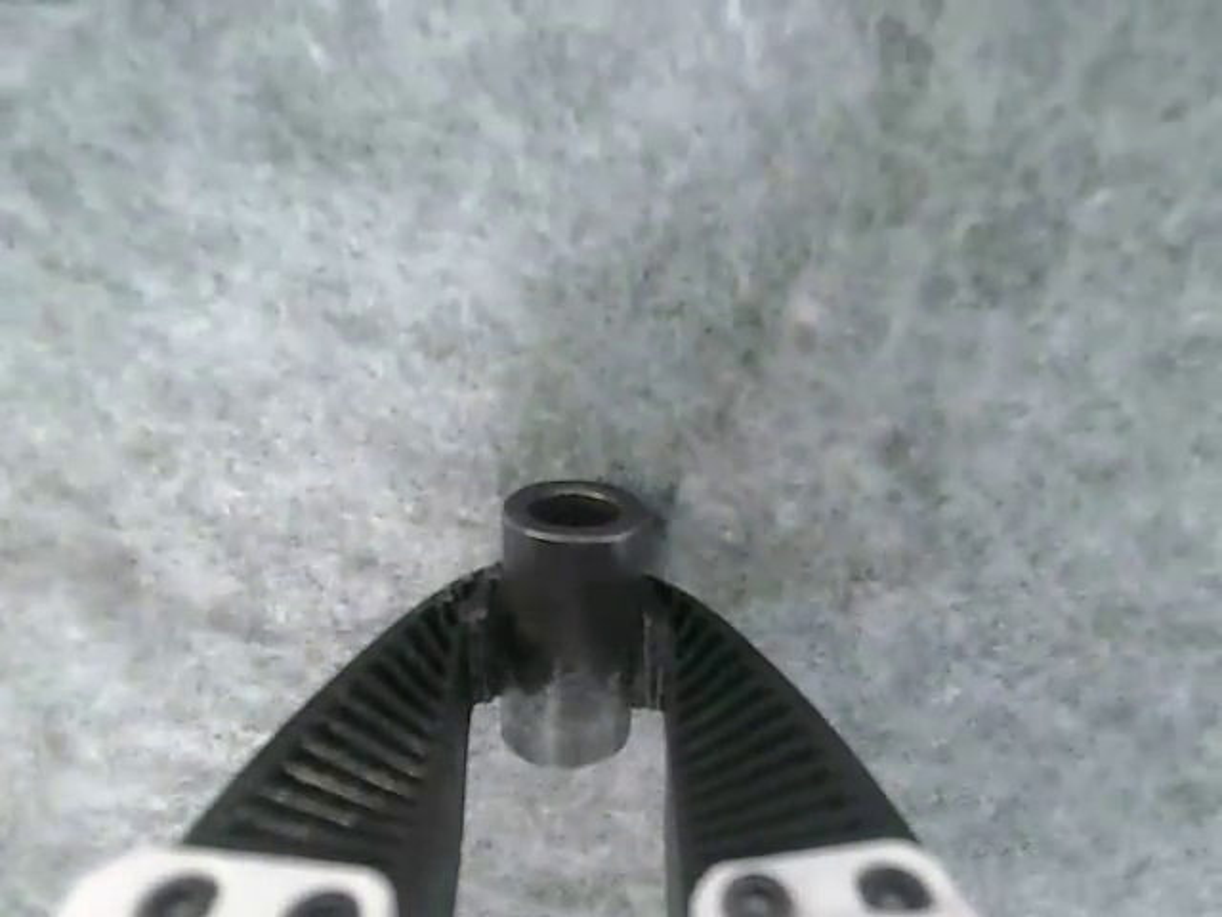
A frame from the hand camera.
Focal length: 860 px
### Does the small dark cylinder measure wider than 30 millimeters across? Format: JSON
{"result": false}

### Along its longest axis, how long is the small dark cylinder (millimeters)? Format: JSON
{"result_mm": 37}

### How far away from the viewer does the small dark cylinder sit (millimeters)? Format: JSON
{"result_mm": 102}

